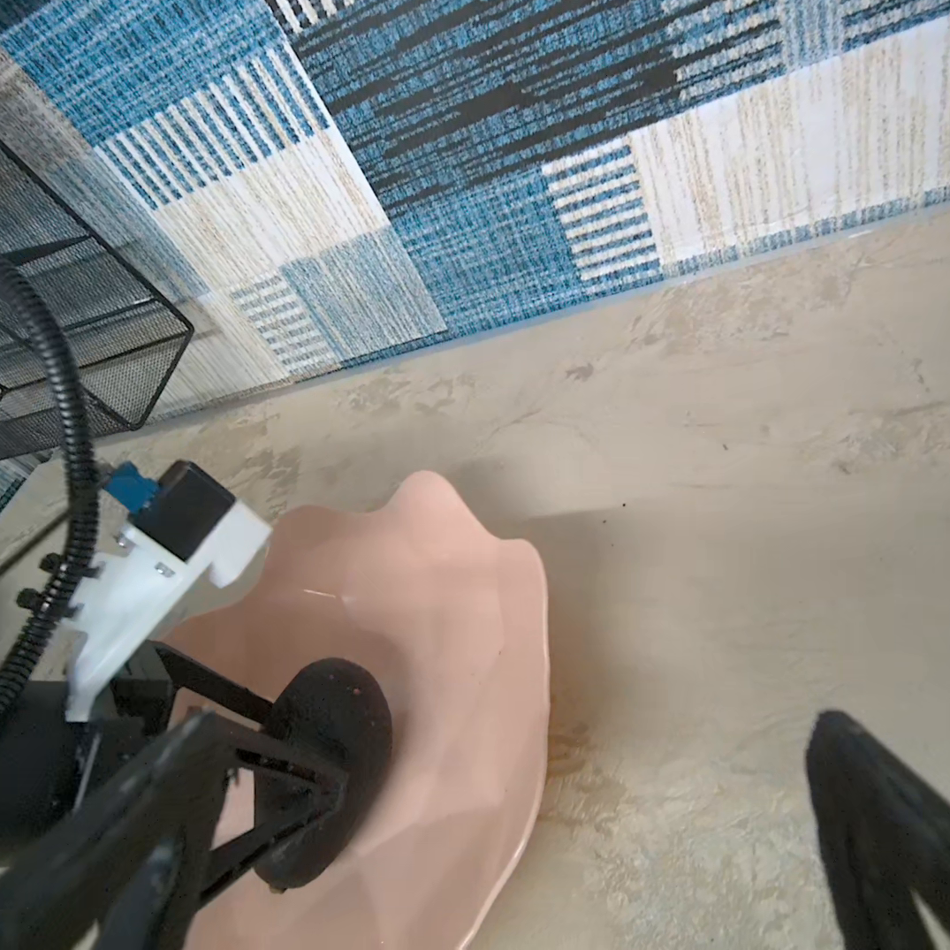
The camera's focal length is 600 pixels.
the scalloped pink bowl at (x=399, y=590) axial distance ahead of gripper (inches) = 9.0
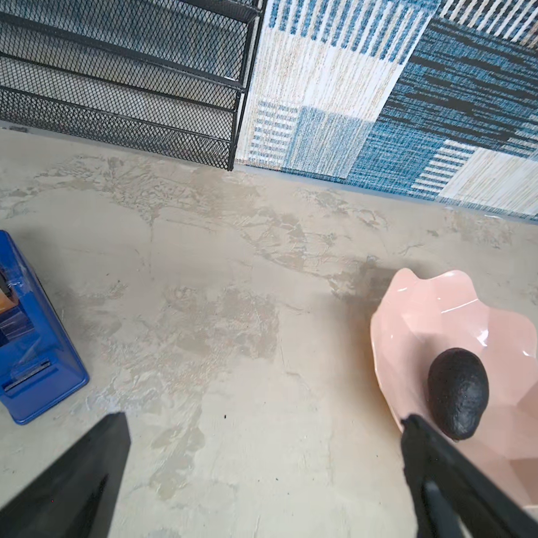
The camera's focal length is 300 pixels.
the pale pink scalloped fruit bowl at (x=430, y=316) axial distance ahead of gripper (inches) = 10.8
